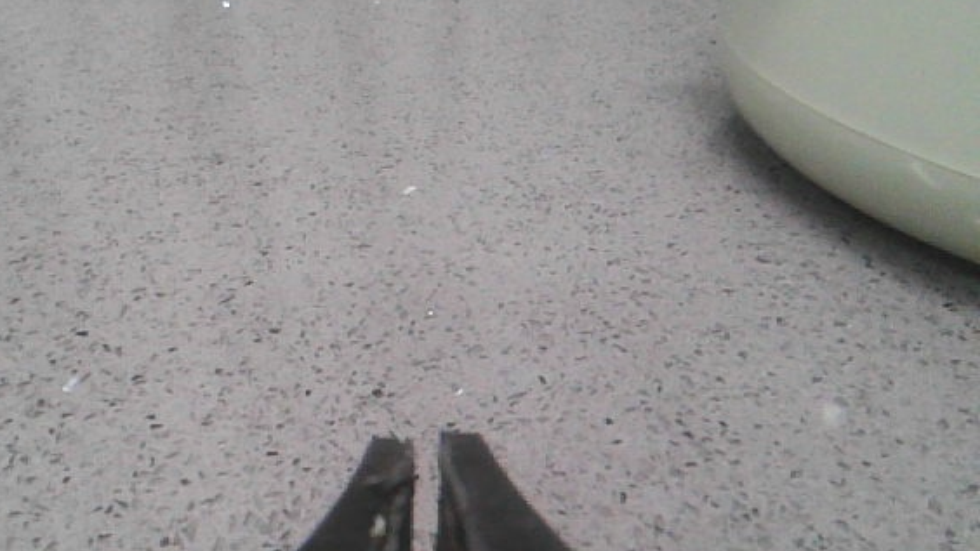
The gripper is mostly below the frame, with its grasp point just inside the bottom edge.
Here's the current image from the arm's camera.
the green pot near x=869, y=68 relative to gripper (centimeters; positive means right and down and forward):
[12, -5, 13]
